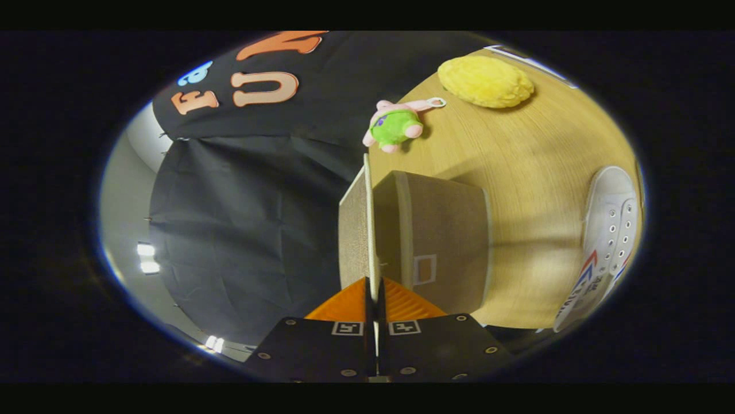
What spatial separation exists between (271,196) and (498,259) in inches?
35.65

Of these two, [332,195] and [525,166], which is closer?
[525,166]

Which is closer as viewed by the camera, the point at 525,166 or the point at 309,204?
the point at 525,166

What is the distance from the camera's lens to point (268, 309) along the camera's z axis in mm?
721

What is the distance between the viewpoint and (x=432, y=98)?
0.361m

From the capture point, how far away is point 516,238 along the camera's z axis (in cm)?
21.1

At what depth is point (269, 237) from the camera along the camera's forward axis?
785 mm

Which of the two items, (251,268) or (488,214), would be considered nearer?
(488,214)

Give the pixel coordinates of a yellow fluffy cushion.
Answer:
(486, 80)

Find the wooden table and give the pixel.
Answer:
(534, 155)

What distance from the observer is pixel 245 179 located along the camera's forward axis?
0.742m

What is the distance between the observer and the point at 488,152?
0.844 feet

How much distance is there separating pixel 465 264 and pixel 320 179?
873mm

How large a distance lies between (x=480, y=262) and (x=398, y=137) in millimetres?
348

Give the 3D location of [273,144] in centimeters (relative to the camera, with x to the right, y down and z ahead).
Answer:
(-50.2, -40.8, 79.4)

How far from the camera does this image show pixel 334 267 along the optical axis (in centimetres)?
91.9

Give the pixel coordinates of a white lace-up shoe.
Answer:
(608, 230)

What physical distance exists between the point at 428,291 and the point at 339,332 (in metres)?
0.128

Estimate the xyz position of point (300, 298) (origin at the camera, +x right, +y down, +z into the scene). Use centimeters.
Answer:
(-36.7, 48.1, 81.0)

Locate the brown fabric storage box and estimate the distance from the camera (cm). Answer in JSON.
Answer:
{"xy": [442, 241], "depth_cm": 18.8}

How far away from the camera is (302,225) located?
872mm
